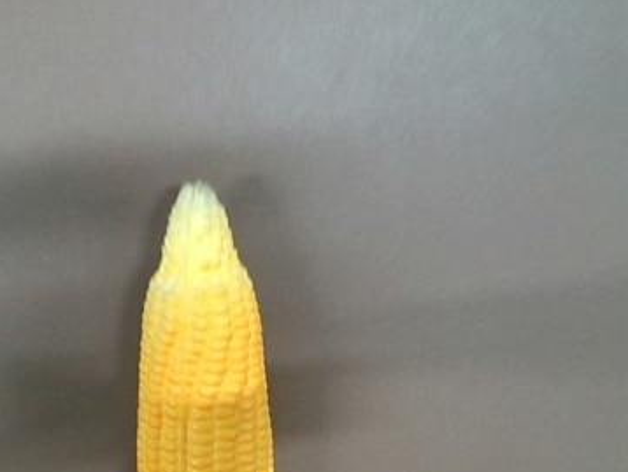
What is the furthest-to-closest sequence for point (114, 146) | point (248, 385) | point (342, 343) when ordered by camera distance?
point (342, 343)
point (114, 146)
point (248, 385)

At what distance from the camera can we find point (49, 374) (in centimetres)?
25.2

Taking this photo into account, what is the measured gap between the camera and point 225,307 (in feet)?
0.691

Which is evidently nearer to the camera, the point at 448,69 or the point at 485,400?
the point at 448,69

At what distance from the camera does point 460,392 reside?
0.270 meters

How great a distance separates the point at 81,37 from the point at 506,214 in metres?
0.166

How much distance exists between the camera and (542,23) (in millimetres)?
249

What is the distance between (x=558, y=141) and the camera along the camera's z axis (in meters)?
0.257

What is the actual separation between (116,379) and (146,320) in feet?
0.168

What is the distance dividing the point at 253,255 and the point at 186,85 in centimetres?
6.6

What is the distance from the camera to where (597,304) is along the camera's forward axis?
10.61 inches

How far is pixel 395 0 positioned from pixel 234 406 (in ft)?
0.487

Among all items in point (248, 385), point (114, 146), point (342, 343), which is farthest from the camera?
point (342, 343)

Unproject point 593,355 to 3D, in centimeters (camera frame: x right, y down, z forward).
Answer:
(10.6, 4.6, 27.3)

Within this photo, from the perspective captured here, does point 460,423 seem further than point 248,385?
Yes

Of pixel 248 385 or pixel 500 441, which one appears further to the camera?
pixel 500 441

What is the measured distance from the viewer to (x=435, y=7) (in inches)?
9.60

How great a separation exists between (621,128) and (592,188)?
23mm

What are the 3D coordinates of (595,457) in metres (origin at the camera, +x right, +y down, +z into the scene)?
(0.110, 0.087, 0.281)

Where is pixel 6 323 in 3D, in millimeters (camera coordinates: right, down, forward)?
(-118, 34, 247)

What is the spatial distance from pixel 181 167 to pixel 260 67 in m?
0.045

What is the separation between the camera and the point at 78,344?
25.1cm

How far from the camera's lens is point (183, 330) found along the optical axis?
0.208 m
